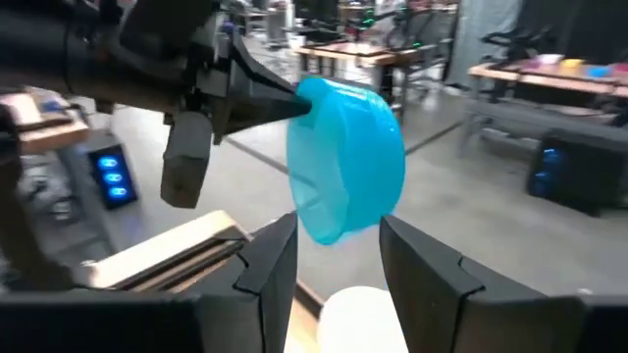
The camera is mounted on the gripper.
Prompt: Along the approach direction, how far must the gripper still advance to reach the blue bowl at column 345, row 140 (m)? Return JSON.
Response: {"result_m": 0.096}

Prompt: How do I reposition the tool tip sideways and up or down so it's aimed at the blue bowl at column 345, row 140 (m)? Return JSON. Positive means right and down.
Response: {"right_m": 0.010, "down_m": -0.007}

